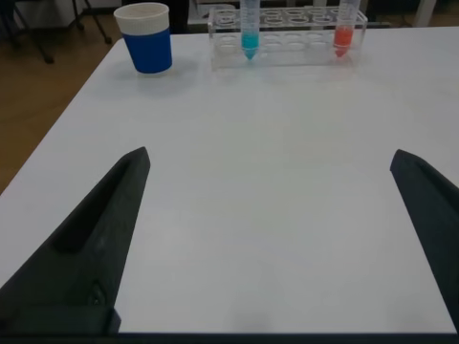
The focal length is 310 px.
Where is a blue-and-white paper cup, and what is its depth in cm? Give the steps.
Position in the image: (142, 18)
Edges: (124, 39), (170, 36)
Apparent size = √((170 - 124)² + (39 - 36)²) = 46 px
True size ≈ 6.5 cm
Depth = focal length · true size / apparent size = 310 · 6.5 / 46 = 43.8 cm
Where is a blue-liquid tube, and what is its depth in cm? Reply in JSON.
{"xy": [248, 33], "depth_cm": 46.9}
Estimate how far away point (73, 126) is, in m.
0.390
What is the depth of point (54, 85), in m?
2.001
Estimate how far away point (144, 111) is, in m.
0.413
